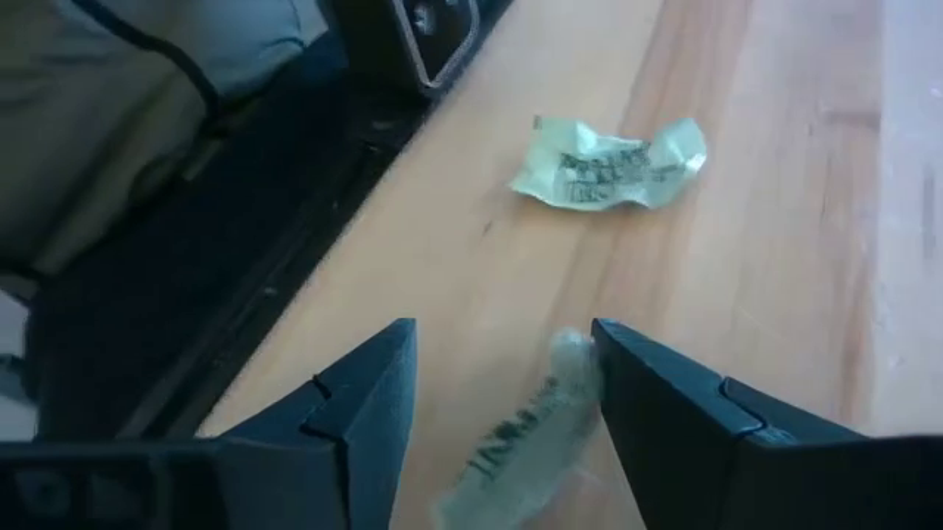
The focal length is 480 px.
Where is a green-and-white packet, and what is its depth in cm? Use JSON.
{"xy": [591, 171], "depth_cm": 14.3}
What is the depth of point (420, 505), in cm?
10.2
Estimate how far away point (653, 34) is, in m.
0.187
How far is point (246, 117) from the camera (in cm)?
45.5
